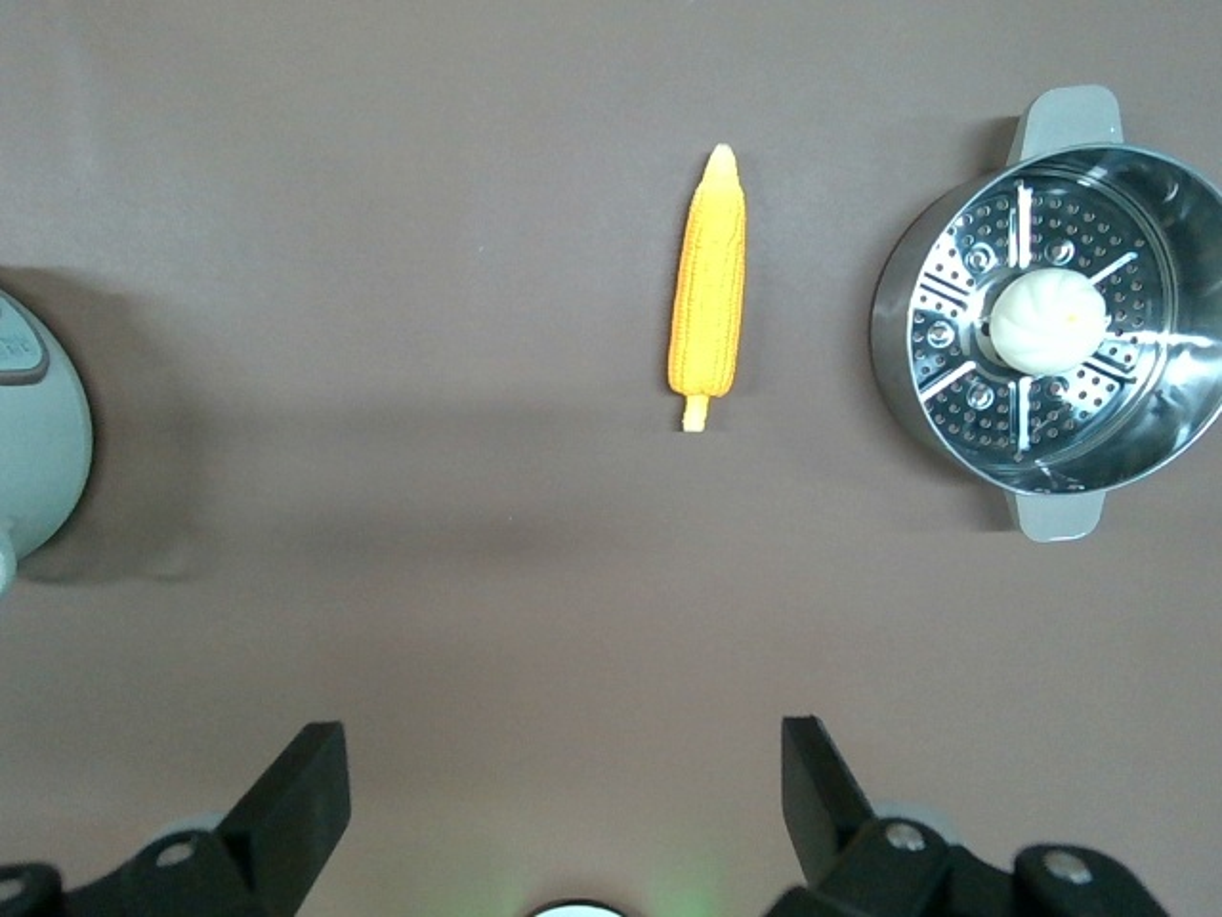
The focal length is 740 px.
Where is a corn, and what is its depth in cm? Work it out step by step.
Pixel: (707, 319)
Edges: (695, 429), (724, 144)
Size in pixels = √((724 - 695)² + (429 - 144)²) = 286 px
Physical size ≈ 20.5 cm
Depth = focal length × physical size / size in pixels = 740 × 20.5 / 286 = 53.0 cm
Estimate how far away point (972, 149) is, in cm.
54.2
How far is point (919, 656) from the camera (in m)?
0.626
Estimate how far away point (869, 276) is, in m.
0.564
